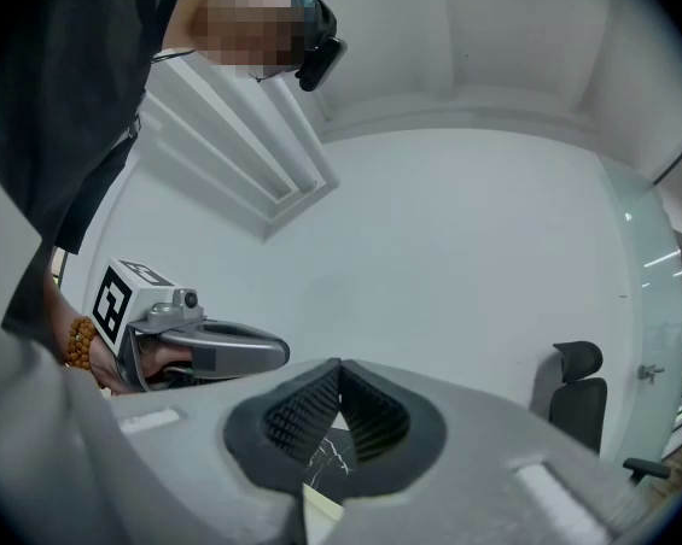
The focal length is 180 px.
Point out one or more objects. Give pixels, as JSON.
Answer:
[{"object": "pale yellow sheet", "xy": [322, 505]}]

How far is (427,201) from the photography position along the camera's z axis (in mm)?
986

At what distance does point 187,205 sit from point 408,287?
4.286 feet

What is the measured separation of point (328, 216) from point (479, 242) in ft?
3.018

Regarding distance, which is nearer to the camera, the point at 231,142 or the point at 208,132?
the point at 208,132

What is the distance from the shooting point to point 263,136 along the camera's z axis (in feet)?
2.892

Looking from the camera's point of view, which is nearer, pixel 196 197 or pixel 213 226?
pixel 196 197

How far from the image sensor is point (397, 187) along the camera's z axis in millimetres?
1085

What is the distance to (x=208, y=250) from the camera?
37.91 inches

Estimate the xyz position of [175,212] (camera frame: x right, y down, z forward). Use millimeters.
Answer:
(-908, -329, 765)

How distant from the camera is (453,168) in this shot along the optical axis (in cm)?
98.5

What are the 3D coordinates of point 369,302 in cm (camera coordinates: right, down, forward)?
(15.1, 15.4, 93.6)

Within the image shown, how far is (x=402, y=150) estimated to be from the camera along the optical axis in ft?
3.822

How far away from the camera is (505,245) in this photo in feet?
2.515

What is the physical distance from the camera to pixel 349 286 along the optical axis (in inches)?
39.45

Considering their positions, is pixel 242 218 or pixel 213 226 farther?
pixel 242 218

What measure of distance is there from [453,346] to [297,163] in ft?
4.602

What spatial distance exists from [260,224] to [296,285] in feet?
2.000
